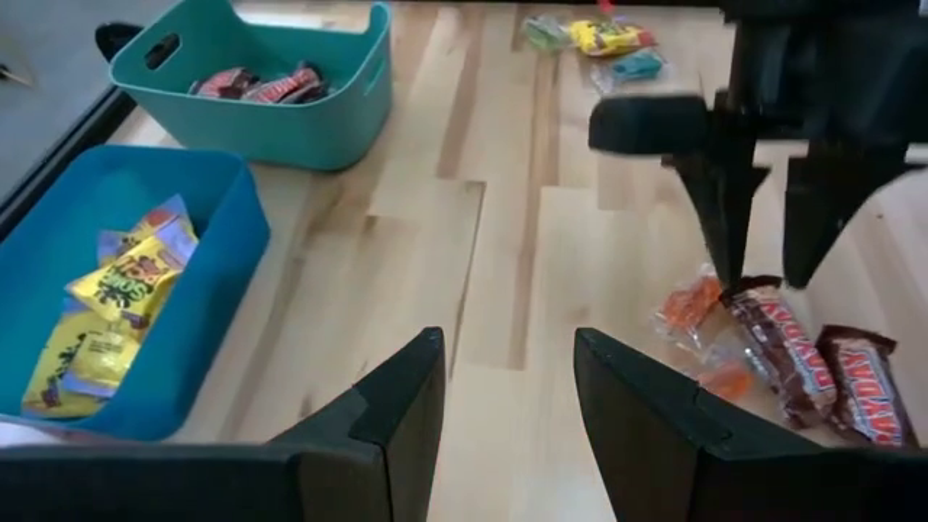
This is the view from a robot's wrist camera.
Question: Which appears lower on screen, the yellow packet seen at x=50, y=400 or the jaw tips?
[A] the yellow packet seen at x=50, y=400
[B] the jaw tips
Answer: [A]

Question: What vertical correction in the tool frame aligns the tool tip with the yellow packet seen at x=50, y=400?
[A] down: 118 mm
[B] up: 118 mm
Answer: [A]

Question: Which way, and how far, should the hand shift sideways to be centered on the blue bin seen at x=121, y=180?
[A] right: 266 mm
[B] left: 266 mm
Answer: [B]

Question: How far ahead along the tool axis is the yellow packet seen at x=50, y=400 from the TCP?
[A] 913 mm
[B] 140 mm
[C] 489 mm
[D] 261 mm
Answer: [B]

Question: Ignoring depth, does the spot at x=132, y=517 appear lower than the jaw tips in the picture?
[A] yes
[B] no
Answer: [A]

